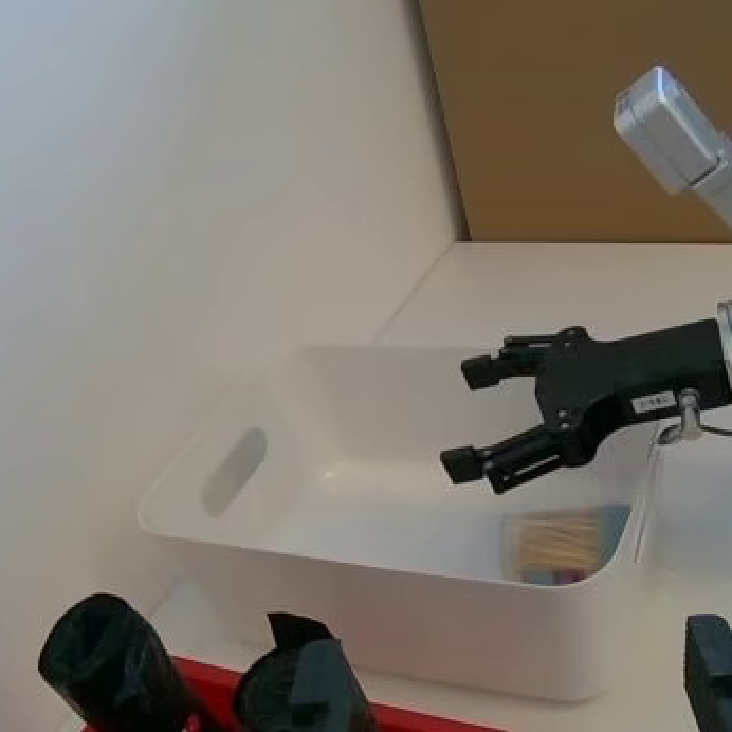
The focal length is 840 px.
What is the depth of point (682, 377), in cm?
40.1
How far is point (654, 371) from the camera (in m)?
0.409
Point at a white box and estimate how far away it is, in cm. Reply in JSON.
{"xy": [312, 504], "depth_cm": 64.4}
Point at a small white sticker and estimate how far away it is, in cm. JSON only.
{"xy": [654, 403], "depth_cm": 41.1}
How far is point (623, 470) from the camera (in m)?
0.584
